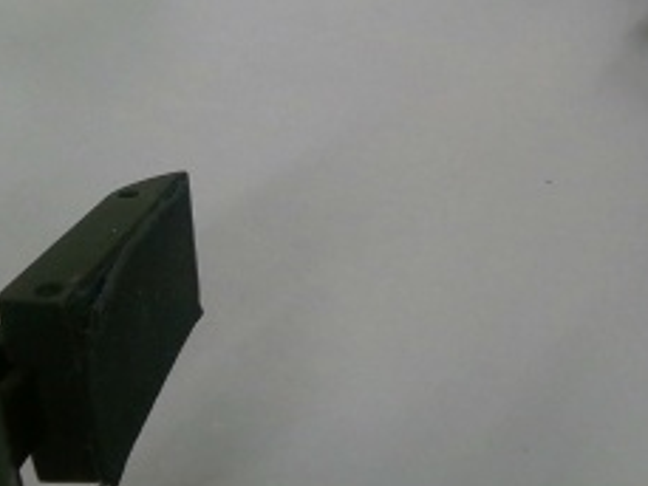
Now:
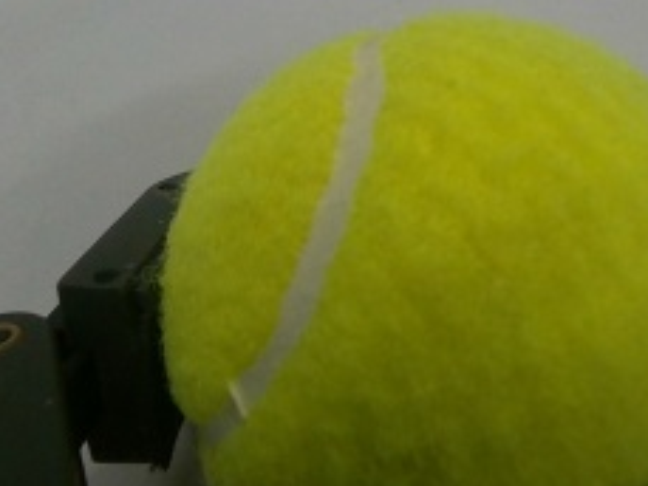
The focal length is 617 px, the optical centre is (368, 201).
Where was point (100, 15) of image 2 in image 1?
out of view
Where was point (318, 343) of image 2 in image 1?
out of view
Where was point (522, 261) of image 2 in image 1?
out of view
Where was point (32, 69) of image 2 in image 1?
out of view
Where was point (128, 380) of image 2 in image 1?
on the gripper
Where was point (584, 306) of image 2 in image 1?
out of view
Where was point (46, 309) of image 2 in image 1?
on the gripper
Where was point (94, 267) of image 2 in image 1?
on the gripper
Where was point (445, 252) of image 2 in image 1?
out of view
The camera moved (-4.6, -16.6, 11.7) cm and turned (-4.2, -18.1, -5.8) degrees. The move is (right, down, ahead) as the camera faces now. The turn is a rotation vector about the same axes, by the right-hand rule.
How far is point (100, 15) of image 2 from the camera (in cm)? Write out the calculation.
In image 1: out of view, so can't triangulate
Estimated depth ≈ 12.4 cm
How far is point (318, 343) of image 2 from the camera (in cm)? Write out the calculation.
In image 1: out of view, so can't triangulate
Estimated depth ≈ 5.4 cm
